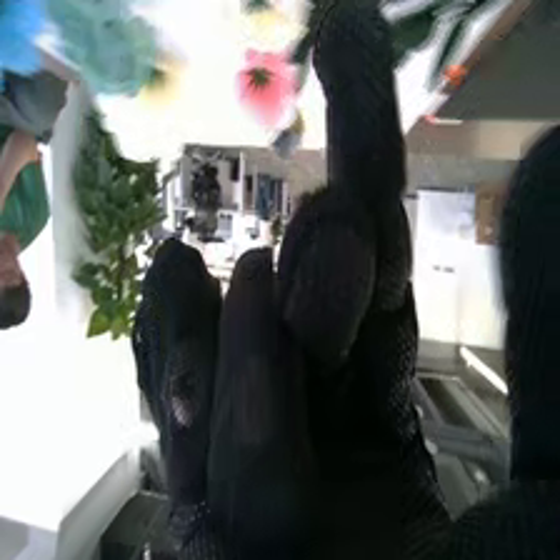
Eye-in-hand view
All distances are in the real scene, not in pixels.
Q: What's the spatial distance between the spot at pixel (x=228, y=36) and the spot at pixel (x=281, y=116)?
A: 4.5 cm
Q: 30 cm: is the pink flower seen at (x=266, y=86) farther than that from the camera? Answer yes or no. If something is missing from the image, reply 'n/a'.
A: no
